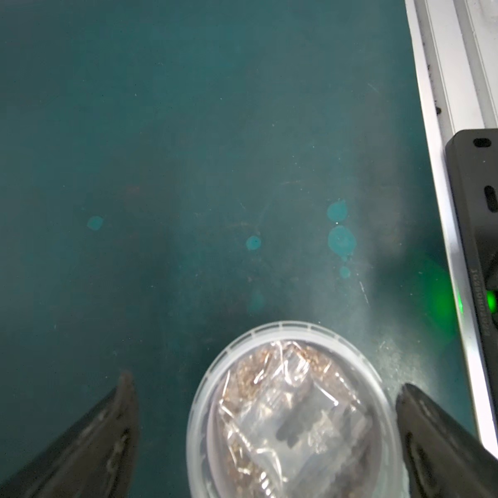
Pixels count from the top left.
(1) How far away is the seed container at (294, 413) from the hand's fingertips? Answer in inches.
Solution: It measures 0.4 inches.
